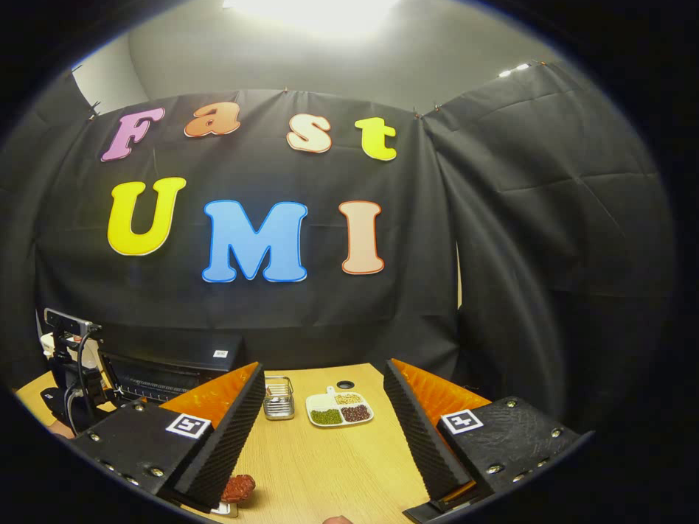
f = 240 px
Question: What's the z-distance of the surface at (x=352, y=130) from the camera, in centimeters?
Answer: approx. 88 cm

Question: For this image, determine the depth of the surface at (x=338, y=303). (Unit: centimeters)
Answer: approx. 78 cm

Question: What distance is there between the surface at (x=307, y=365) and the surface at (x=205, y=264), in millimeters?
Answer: approx. 510 mm

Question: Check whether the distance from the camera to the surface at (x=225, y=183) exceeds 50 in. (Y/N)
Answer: N

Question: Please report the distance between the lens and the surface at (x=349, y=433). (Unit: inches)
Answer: approx. 15 in

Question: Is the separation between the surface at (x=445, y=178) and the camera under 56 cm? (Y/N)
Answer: N

